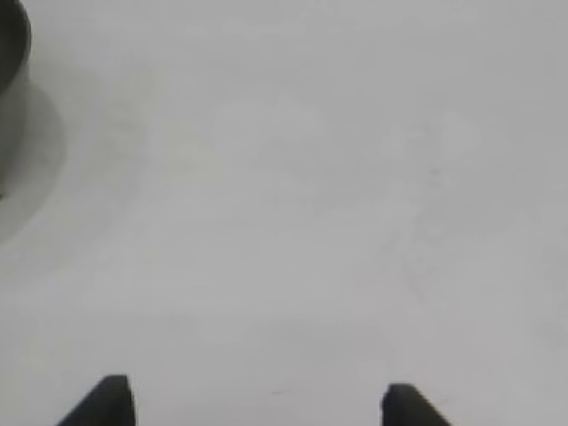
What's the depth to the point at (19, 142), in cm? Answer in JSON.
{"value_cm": 44.9}
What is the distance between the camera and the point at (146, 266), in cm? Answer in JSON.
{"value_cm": 42.0}
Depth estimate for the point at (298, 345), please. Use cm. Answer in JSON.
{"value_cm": 38.6}
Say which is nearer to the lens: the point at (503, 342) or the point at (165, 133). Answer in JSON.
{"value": "point at (503, 342)"}
